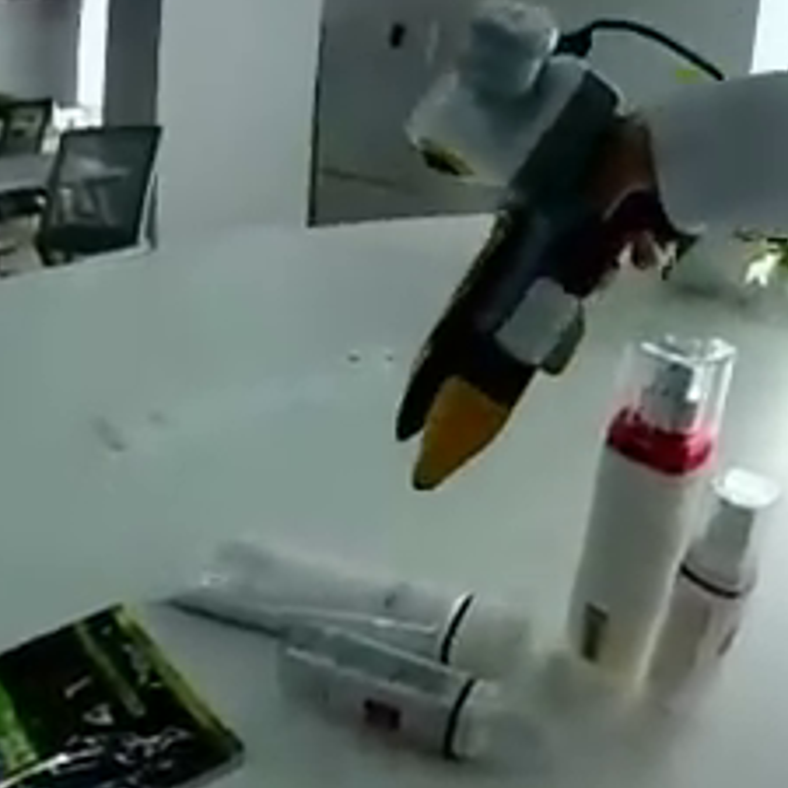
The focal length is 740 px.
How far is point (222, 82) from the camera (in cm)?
255.5
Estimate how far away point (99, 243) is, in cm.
194.0
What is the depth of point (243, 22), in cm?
249.2
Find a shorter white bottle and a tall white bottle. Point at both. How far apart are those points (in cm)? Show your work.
Shorter white bottle: at (712, 586), depth ~ 28.1 cm
Tall white bottle: at (656, 460), depth ~ 28.2 cm
Offset in the image plane ~ 5.6 cm
Depth offset = 28.2 - 28.1 = 0.1 cm
Straight-line distance = sqrt(offset in the image plane**2 + depth offset**2) = sqrt(5.6**2 + 0.1**2) = 5.6 cm
